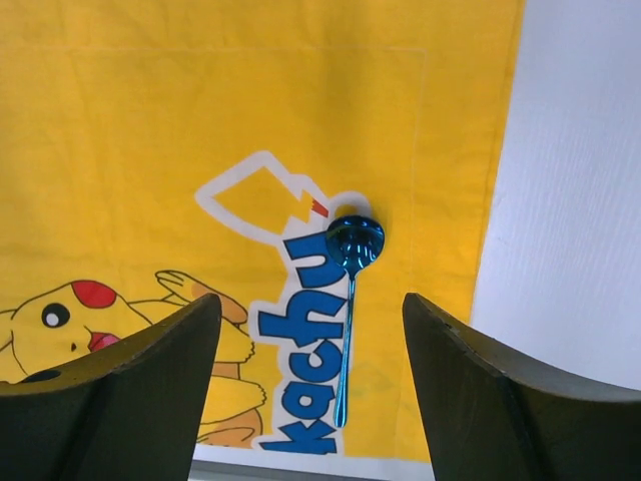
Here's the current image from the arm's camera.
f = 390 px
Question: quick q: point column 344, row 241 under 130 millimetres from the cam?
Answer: nope

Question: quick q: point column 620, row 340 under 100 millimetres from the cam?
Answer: nope

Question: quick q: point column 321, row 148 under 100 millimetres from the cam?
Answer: nope

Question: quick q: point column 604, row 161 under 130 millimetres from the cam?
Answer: nope

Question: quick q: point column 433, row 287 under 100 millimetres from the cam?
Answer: nope

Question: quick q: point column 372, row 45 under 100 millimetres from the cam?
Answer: nope

